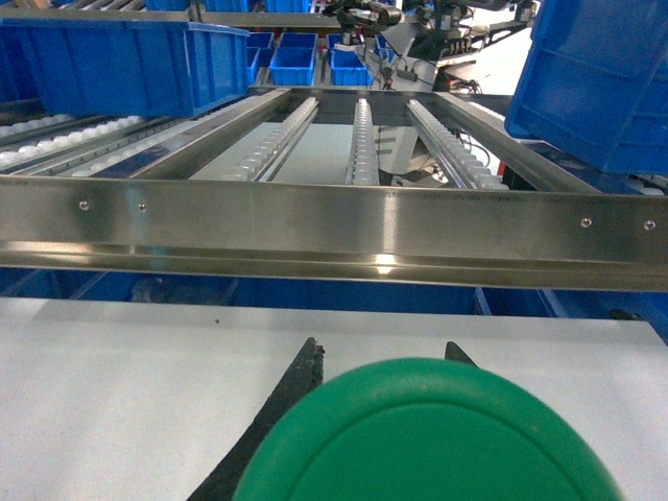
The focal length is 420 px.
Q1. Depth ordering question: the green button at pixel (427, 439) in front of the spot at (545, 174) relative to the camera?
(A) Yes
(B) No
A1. A

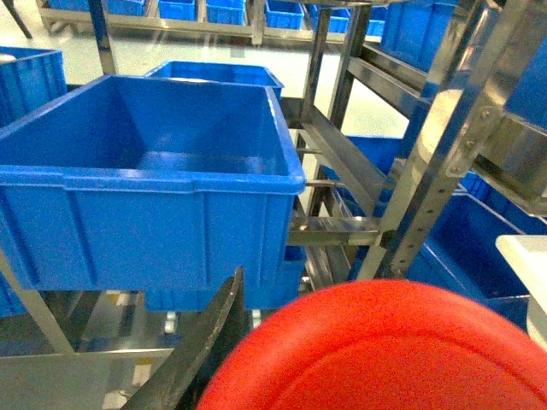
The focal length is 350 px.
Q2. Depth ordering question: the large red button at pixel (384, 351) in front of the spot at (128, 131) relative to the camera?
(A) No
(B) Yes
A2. B

